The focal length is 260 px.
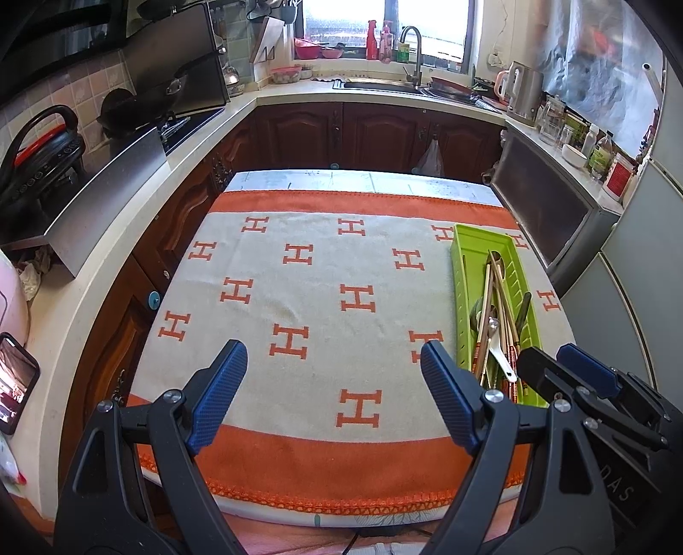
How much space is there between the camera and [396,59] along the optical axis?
1125 millimetres

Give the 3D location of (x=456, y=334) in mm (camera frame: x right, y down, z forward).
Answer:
(163, 87, 320)

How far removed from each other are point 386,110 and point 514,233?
2.380 feet

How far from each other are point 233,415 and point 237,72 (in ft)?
4.084

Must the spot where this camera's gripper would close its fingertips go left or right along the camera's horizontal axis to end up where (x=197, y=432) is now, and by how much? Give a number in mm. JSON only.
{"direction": "left", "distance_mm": 43}

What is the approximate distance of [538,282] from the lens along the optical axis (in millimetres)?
378

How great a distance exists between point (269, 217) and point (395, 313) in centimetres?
28.5

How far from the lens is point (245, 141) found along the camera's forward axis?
0.852m

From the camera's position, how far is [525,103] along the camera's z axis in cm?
80.3

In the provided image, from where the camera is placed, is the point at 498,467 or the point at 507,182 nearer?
the point at 498,467

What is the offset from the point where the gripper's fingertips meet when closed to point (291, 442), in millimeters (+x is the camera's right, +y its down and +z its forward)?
(-45, 148, 101)

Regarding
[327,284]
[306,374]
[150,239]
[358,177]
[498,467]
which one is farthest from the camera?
[358,177]

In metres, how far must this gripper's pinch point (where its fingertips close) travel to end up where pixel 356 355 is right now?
0.187

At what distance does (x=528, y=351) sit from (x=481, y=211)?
1.599ft

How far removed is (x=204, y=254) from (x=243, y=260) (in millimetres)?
77

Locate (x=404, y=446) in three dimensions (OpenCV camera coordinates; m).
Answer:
(0.075, 0.189, 0.228)

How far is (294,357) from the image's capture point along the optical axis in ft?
0.983

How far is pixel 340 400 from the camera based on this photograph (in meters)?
0.266

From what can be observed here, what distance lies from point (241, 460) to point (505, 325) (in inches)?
14.53

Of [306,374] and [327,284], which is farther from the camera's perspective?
[327,284]

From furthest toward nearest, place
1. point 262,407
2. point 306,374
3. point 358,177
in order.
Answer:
point 358,177 > point 306,374 > point 262,407

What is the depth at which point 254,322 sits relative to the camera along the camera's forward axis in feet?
1.079

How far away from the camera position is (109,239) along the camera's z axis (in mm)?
302

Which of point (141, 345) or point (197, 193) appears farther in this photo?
point (197, 193)

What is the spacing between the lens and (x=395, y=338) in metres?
0.318

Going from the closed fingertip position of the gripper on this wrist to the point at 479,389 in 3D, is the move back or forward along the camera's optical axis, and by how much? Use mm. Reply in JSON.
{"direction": "back", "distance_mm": 56}

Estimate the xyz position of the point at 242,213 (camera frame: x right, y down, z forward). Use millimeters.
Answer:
(-179, -108, 482)
